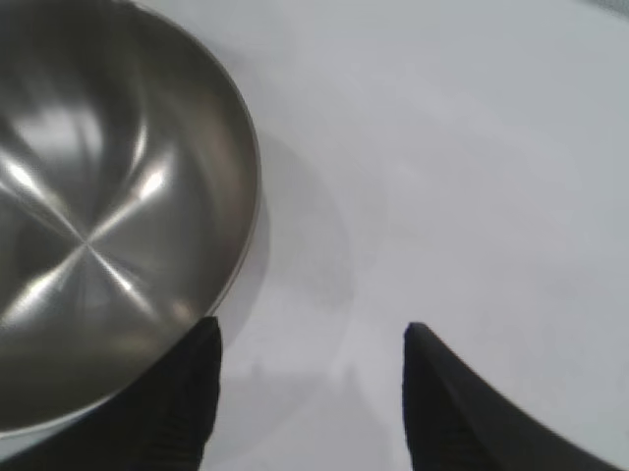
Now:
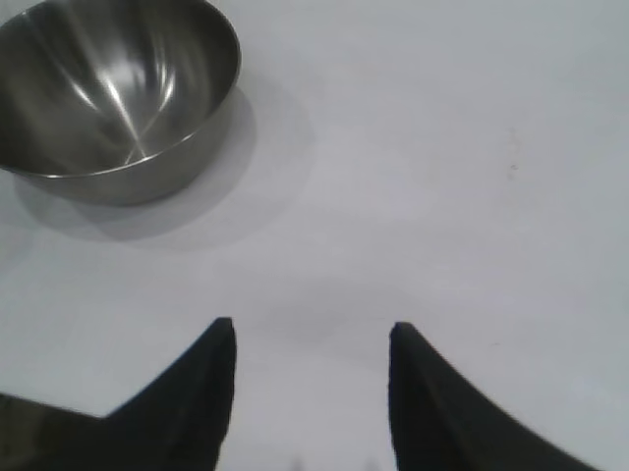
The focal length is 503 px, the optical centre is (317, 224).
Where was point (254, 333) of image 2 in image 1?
out of view
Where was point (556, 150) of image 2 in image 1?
out of view
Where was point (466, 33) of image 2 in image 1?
[581, 162]
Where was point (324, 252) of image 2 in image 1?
out of view
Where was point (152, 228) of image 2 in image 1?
out of view
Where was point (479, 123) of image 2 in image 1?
[575, 338]
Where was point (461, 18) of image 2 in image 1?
[578, 130]
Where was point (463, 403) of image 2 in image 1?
on the gripper
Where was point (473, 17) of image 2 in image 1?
[596, 132]
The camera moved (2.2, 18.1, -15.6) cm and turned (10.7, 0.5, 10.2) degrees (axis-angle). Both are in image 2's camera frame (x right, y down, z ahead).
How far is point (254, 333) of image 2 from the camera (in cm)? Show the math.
Same point in image 1: out of view, so can't triangulate
Estimated depth ~ 34.2 cm
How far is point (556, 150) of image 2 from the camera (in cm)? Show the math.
Same point in image 1: out of view, so can't triangulate
Estimated depth ~ 41.9 cm
